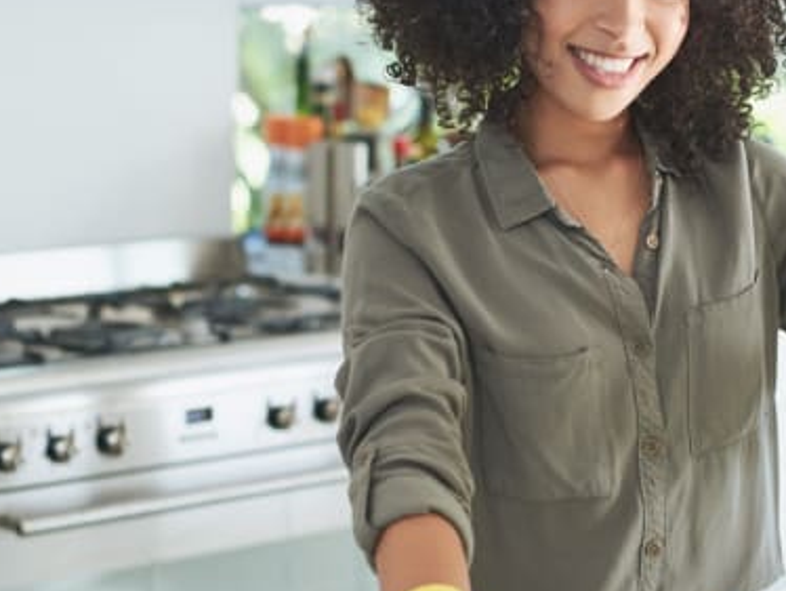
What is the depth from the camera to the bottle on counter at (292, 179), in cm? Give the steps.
Edge pixels: (293, 113), (290, 245)
Real size parallel to the image plane ≈ 20.5 cm
Size in pixels = √((293 − 290)² + (245 − 113)²) = 132 px
Focal length ≈ 2380 px
Depth = focal length × real size / size in pixels = 2380 × 20.5 / 132 = 369.6 cm
